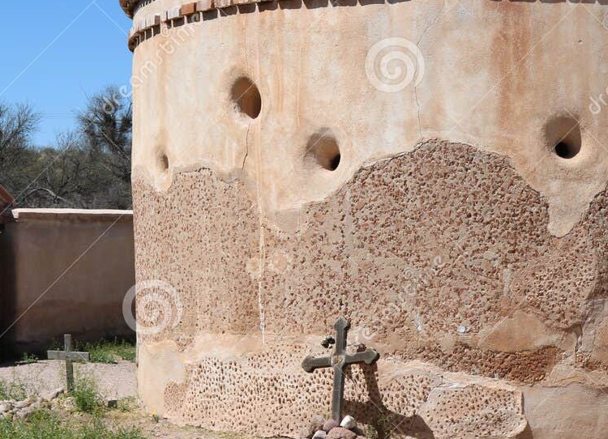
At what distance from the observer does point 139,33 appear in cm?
1042

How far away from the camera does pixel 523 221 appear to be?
26.7ft

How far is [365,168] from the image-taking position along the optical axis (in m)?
8.45

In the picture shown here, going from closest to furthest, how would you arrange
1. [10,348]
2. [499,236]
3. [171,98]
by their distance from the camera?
[499,236]
[171,98]
[10,348]

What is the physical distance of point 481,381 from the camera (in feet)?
26.9

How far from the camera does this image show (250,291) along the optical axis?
8.98m

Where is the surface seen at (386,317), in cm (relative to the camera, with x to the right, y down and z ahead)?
(62, 73, 840)

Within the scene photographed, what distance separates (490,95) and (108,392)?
568cm

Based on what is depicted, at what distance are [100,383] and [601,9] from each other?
7407 mm

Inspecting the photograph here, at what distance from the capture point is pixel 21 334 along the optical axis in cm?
1663

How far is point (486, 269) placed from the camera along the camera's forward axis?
818 cm

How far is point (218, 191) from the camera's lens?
365 inches

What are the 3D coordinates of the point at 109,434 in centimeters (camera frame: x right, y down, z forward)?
(-156, 173, 894)

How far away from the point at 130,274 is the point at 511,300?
34.5 ft

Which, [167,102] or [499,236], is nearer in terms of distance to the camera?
[499,236]

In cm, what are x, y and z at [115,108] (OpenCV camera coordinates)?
(-636, -376, 3745)

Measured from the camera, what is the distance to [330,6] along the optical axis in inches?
340

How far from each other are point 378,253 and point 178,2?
3022mm

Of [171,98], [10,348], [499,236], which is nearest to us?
[499,236]

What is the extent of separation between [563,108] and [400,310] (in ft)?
6.26

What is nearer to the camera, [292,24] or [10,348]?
[292,24]

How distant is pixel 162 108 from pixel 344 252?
8.17 feet
